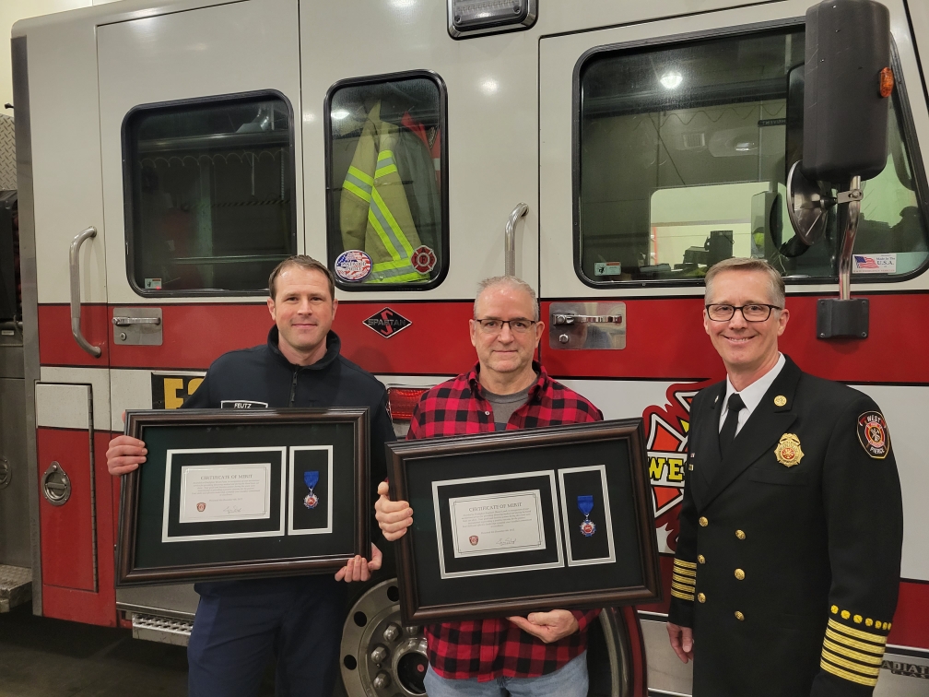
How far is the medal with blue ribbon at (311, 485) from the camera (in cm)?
194.2
